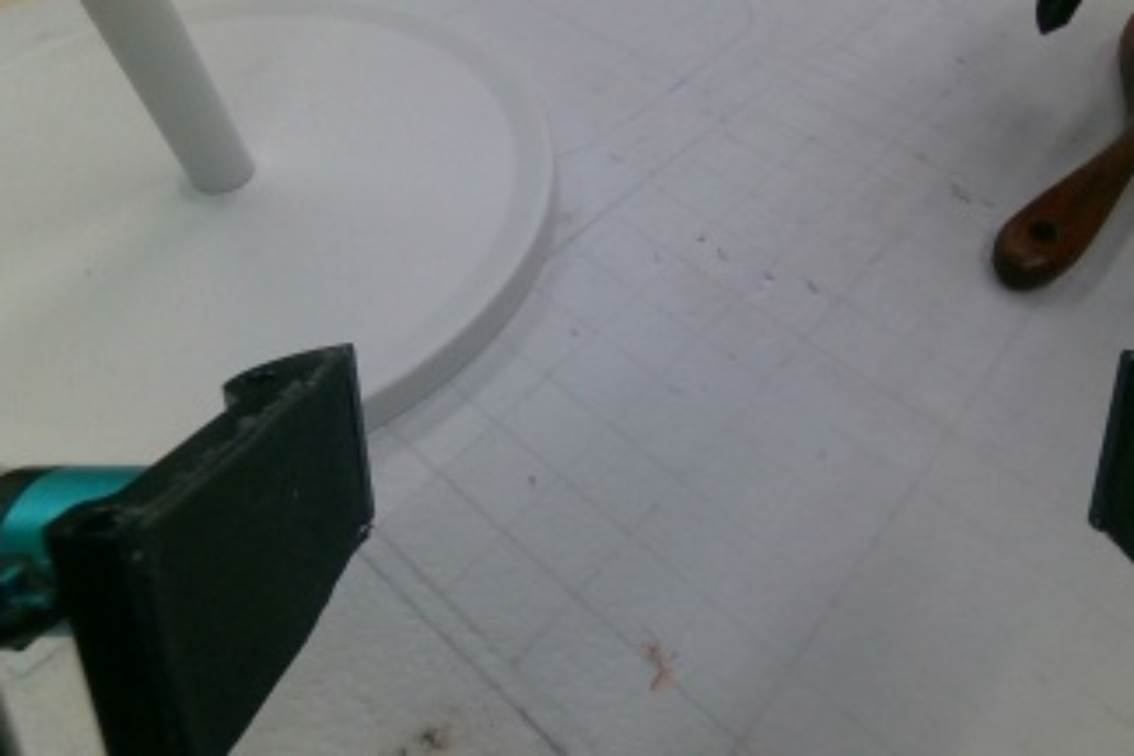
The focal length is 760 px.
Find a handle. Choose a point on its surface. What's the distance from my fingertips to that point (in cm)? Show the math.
Where the fingertips would meet: at (719, 386), depth ≈ 11.4 cm
Handle: at (1048, 232), depth ≈ 24.2 cm
Forward = object depth - fingertip depth = 24.2 - 11.4 = 12.8 cm
Right of the fingertips ≈ 11.6 cm
Down from the fingertips ≈ -4.1 cm
Straight-line distance = √(forward² + right² + down²) = √(12.8² + 11.6² + (-4.1)²) = 17.8 cm
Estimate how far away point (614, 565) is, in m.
0.180
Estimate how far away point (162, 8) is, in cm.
19.4
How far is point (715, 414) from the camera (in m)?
0.206
